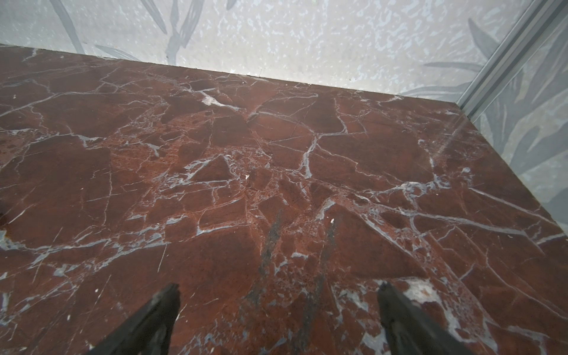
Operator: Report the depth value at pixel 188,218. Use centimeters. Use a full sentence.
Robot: From the viewpoint of this photo, pixel 188,218 is 19.2 centimeters away.
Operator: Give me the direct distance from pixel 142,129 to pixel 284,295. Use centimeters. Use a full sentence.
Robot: The 3D distance between pixel 142,129 and pixel 284,295 comes to 26.2 centimeters.
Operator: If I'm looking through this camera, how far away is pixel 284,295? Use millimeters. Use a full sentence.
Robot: Pixel 284,295 lies at roughly 156 millimeters from the camera.
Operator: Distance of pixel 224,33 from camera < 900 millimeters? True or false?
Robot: True
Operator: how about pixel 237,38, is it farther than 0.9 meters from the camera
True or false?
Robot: False
